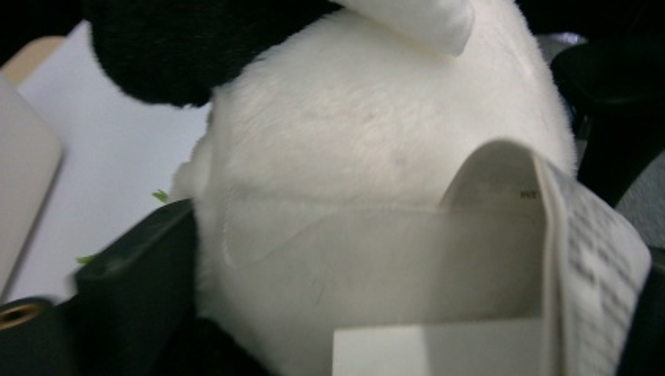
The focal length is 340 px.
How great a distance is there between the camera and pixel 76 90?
0.369 meters

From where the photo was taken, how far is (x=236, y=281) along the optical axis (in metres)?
0.077

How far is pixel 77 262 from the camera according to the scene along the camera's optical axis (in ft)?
0.817

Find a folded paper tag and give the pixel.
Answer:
(548, 259)

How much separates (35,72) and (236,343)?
479 millimetres

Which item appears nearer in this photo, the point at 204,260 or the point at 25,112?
the point at 204,260

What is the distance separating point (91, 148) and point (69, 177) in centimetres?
3.6

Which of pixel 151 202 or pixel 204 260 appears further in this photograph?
pixel 151 202

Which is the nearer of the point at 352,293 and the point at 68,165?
the point at 352,293

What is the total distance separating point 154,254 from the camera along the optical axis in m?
0.064

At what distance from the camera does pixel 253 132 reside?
0.086 metres

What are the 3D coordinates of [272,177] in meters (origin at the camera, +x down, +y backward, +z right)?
(-0.003, -0.082, -0.014)

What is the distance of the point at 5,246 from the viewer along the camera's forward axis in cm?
23.6

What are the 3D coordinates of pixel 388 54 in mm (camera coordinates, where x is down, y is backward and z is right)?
(-34, -86, 14)

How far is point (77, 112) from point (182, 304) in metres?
0.370

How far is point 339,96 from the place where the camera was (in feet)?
0.276

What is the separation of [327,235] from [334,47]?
0.161 ft

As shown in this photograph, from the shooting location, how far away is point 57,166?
30.4 centimetres
